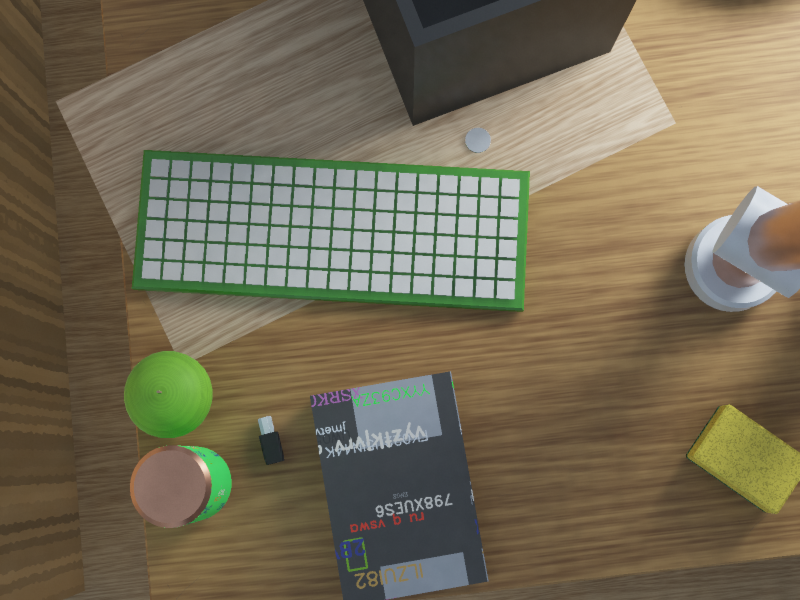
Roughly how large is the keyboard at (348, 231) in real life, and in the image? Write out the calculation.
Actual size ≈ 35.6 cm
Edge pixels: (138, 220), (526, 241)
Size in pixels = sqrt((526 - 138)^2 + (241 - 220)^2) = 389 px
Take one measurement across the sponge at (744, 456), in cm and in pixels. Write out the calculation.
Actual size ≈ 9.1 cm
Edge pixels: (703, 428), (792, 489)
Size in pixels = sqrt((792 - 703)^2 + (489 - 428)^2) = 108 px
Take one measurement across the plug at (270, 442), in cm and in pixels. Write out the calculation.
Actual size ≈ 4.2 cm
Edge pixels: (264, 417), (275, 462)
Size in pixels = sqrt((275 - 264)^2 + (462 - 417)^2) = 46 px
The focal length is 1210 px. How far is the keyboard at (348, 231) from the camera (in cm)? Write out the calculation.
Distance = focal length * actual size / size in pixels = 1210 * 35.6 / 389 = 110.7 cm
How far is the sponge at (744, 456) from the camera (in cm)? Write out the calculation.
Distance = focal length * actual size / size in pixels = 1210 * 9.1 / 108 = 102.0 cm
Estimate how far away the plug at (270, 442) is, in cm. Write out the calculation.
Distance = focal length * actual size / size in pixels = 1210 * 4.2 / 46 = 110.5 cm
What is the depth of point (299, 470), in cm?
109.5
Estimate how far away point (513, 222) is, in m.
1.11
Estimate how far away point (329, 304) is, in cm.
111.5
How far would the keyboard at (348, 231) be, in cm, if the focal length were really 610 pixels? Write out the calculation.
Distance = focal length * actual size / size in pixels = 610 * 35.6 / 389 = 55.8 cm
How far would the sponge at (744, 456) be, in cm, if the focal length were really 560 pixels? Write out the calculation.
Distance = focal length * actual size / size in pixels = 560 * 9.1 / 108 = 47.2 cm
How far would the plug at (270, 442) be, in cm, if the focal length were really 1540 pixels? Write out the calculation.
Distance = focal length * actual size / size in pixels = 1540 * 4.2 / 46 = 140.6 cm
